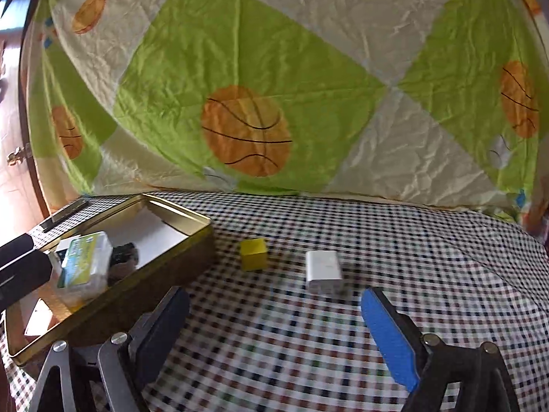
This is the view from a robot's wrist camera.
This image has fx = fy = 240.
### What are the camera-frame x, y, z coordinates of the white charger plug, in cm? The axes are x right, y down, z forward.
(4.9, 4.9, 23.2)

